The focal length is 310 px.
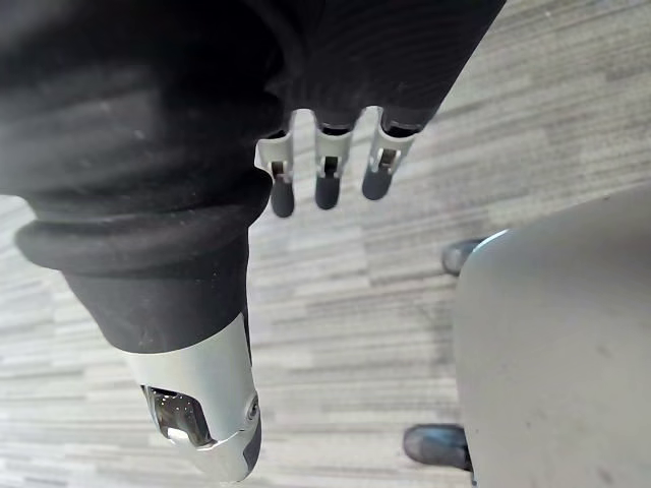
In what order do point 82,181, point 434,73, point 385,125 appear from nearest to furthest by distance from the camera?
point 82,181, point 434,73, point 385,125

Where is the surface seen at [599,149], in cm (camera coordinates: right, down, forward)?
(43.5, -16.3, 46.6)

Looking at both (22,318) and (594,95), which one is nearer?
(594,95)

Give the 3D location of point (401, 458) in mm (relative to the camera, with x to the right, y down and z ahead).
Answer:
(152, 356, 544)

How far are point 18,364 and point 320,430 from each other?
102.5 cm

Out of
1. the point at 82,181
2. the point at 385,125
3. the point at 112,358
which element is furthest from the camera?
the point at 112,358

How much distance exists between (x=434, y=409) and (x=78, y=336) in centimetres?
93.9

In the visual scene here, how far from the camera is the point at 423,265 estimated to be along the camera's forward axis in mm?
546

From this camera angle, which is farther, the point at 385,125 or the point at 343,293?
the point at 343,293

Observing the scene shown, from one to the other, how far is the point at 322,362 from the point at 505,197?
1.435 ft

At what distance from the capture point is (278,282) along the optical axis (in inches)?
25.57

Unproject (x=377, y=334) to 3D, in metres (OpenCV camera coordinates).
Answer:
(0.115, 0.146, 0.570)

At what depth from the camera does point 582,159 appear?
473mm

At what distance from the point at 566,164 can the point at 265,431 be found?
729 mm

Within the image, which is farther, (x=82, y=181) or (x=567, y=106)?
(x=567, y=106)

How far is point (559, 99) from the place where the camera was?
0.486m

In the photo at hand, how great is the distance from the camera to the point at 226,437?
0.070 meters

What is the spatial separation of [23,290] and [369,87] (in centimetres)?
132.6

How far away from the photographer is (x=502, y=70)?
515mm

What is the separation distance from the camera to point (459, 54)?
0.070 m

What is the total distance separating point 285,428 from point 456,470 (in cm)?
31.7

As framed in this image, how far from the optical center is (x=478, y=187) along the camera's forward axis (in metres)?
0.522

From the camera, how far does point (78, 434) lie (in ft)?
2.789
